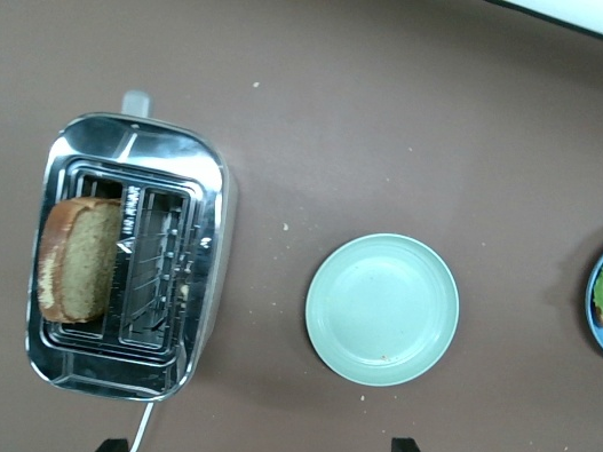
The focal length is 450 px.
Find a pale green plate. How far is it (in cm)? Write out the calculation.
Pixel: (383, 296)
Edge pixels: (306, 309), (458, 309)
Size in the image = 458 - 306 = 152 px
Physical size: about 19.8 cm
Depth = focal length * physical size / size in the image = 450 * 19.8 / 152 = 58.6 cm
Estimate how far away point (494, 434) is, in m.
0.625
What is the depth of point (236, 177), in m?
0.555
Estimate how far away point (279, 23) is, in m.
0.534
